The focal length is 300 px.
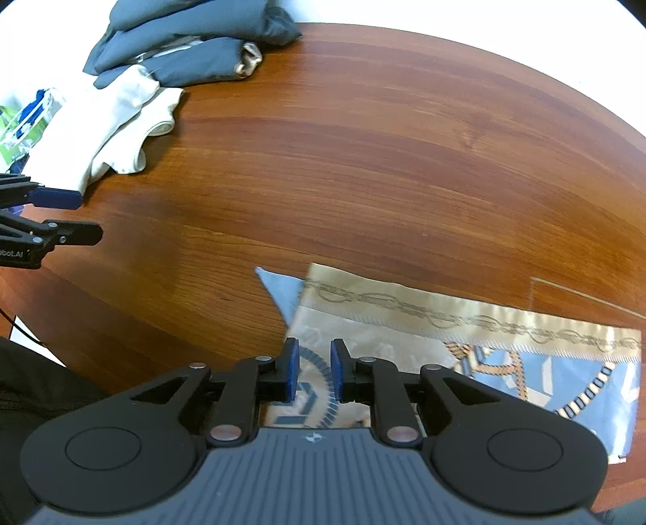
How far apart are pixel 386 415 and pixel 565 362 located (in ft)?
0.81

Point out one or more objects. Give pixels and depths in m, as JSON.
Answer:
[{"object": "folded patterned scarf", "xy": [444, 323], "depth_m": 0.222}]

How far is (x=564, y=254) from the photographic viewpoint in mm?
233

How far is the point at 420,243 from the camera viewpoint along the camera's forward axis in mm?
251

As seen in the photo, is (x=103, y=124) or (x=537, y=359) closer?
(x=537, y=359)

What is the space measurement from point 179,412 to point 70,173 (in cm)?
41.0

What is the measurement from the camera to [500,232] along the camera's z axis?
0.25m

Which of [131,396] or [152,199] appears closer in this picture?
[131,396]

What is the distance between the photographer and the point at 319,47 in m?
0.40

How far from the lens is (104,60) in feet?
1.23

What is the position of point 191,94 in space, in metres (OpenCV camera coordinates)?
(-0.198, -0.286, 0.380)

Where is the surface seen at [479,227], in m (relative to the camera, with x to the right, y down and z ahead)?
(0.151, -0.046, 0.252)

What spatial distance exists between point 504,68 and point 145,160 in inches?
23.86

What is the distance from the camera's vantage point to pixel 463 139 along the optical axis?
0.30m

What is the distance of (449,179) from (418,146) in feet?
0.17

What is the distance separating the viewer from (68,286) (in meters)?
0.27

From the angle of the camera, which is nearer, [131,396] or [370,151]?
[131,396]

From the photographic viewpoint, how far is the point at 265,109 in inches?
13.39
